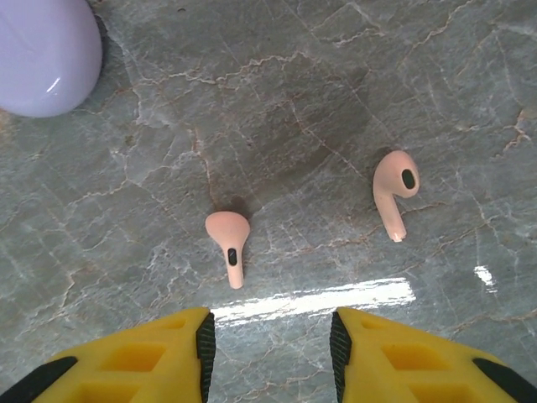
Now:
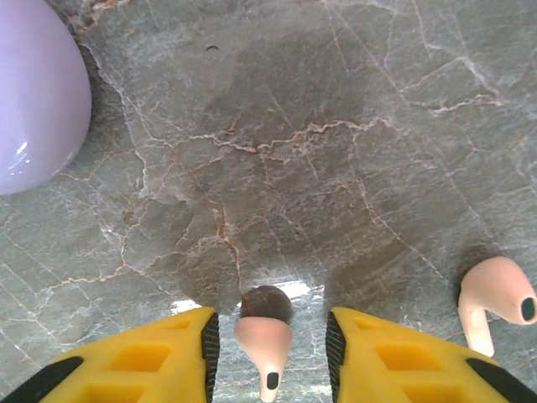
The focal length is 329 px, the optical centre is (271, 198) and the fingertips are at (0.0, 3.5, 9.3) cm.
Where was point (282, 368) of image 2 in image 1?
[240, 247]
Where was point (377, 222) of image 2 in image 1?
[306, 132]
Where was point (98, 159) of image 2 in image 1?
[108, 96]
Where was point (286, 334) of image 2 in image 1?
[245, 225]
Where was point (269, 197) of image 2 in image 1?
[227, 117]
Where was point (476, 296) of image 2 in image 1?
[381, 183]
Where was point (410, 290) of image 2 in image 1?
[338, 188]
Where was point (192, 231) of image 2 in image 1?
[174, 148]
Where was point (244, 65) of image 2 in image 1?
[203, 21]
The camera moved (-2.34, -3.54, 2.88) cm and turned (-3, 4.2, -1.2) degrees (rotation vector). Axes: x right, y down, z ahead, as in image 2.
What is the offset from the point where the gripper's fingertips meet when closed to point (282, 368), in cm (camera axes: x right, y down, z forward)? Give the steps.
Same point in image 1: (240, 247)
Lens distortion: small
Without the rotation = (240, 247) rotated by (3, -4.2, 1.2) degrees = (215, 229)
Shift in y = 229 − 368 = -139 px
Pixels from centre = 229 − 198 = 31 px
Depth = (focal length × move down − pixels from centre × move ahead) / shift = (329 × (-3.54) − 31 × 2.88) / (-139) = (-1164.66 − 89.28) / (-139) = -1253.94 / (-139) = 9.0 cm
Right of the camera = (x − centre x) × depth / focal length = (282 − 271) × 9.0 / 329 = 0.3 cm
Down from the camera = (y − centre y) × depth / focal length = (368 − 198) × 9.0 / 329 = 4.7 cm
From the fingertips = (right, down, depth) − fingertips = (0.3, 4.7, 9.0) − (0.0, 3.5, 9.3) = (0.3, 1.2, -0.3) cm
Between the fingers? yes
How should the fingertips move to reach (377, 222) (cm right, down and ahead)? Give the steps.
Same point in image 1: (306, 132)
Lens distortion: small
Without the rotation = (306, 132) rotated by (3, -4.2, 1.2) degrees = (284, 115)
Shift in y = 115 − 222 = -107 px
Pixels from centre = 115 − 198 = -83 px
Depth = (focal length × move down − pixels from centre × move ahead) / shift = (329 × (-3.54) − (-83) × 2.88) / (-107) = (-1164.66 − (-239.04)) / (-107) = -925.62 / (-107) = 8.7 cm
Right of the camera = (x − centre x) × depth / focal length = (377 − 271) × 8.7 / 329 = 2.8 cm
Down from the camera = (y − centre y) × depth / focal length = (222 − 198) × 8.7 / 329 = 0.6 cm
From the fingertips = (right, down, depth) − fingertips = (2.8, 0.6, 8.7) − (0.0, 3.5, 9.3) = (2.8, -2.9, -0.6) cm
Between the fingers? no
